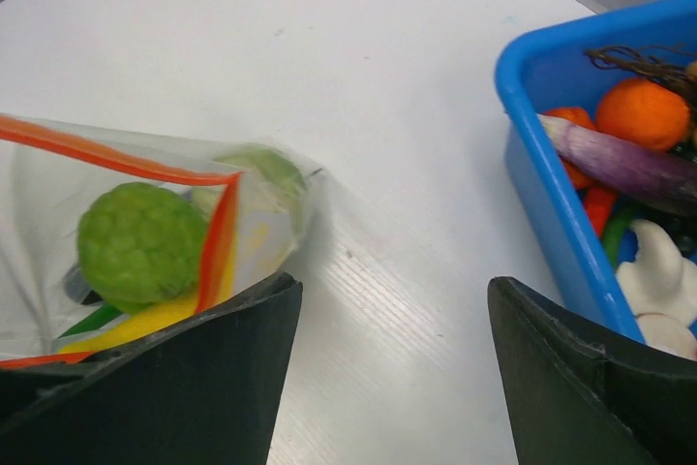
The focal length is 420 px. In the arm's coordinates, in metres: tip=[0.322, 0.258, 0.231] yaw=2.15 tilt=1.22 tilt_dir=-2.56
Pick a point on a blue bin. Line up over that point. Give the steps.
Blue bin: pixel (549, 77)
Spot straight below the gripper: (394, 338)
Gap right in the picture ≈ 0.122 m
Gap up in the picture ≈ 0.194 m
Picture right, in the arm's axes = (cos(yaw), sin(yaw)) = (cos(2.15), sin(2.15)) = (-0.547, 0.837)
Picture up, in the arm's axes = (-sin(yaw), cos(yaw)) = (-0.837, -0.547)
Move = gap right × picture right + gap up × picture up = 0.122 × (-0.547, 0.837) + 0.194 × (-0.837, -0.547) = (-0.229, -0.004) m
Target = tip + move = (0.322, 0.258) + (-0.229, -0.004) = (0.093, 0.254) m
Distance to move = √((-0.229)² + (-0.004)²) = 0.229 m
Lined up before the move (within 0.02 m)? 0.229 ≥ 0.02, so no
